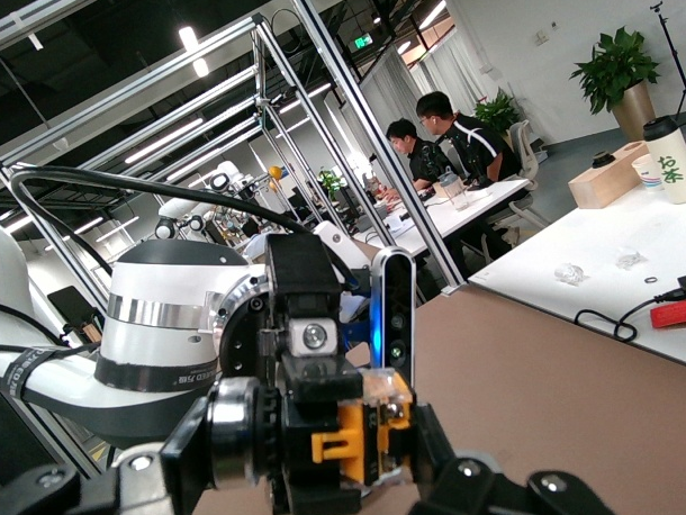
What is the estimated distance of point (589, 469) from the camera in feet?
1.794

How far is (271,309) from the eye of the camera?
18.8 centimetres

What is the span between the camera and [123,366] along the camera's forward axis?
332mm

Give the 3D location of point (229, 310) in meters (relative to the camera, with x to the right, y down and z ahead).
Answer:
(-0.062, 0.030, 0.241)

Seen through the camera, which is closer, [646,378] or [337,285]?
[337,285]

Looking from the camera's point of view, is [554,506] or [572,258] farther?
[572,258]

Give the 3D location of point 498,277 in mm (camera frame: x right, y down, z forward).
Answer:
(446, 57, 1238)

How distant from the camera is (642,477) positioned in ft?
1.650

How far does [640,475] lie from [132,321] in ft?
1.909

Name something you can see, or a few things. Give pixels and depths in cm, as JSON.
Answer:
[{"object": "switch", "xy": [363, 440], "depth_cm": 13.0}]

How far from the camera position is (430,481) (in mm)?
120

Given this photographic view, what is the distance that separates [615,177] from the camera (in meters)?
1.241

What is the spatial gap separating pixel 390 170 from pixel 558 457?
86.6 cm

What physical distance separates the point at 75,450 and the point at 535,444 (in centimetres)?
111.8

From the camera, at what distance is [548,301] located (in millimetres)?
970

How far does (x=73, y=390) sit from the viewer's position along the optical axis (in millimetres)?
336

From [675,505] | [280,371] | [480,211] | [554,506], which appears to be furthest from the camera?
[480,211]

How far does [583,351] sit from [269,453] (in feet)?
2.544
